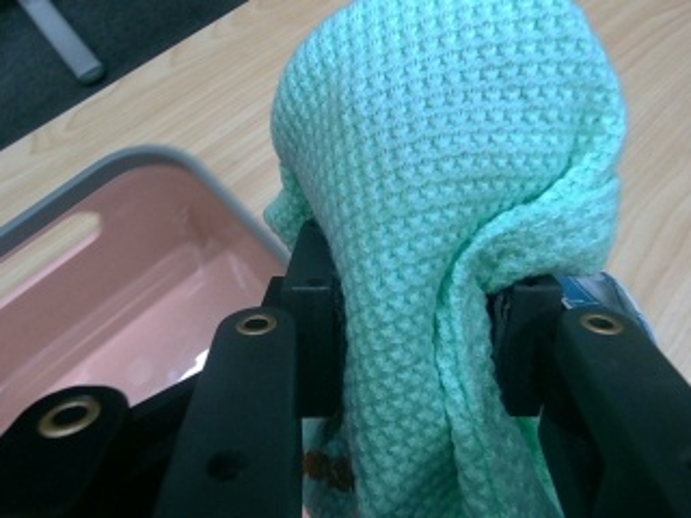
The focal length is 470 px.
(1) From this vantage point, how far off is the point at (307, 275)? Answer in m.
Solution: 0.085 meters
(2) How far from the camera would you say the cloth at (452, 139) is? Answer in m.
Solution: 0.076 meters
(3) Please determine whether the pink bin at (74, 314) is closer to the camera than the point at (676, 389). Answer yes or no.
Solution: no
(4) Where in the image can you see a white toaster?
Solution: I can't find the white toaster in this picture.
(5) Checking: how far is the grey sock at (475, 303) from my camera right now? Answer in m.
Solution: I can't tell, because I don't see any grey sock.
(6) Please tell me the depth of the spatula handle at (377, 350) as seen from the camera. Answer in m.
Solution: I can't find the spatula handle in this picture.
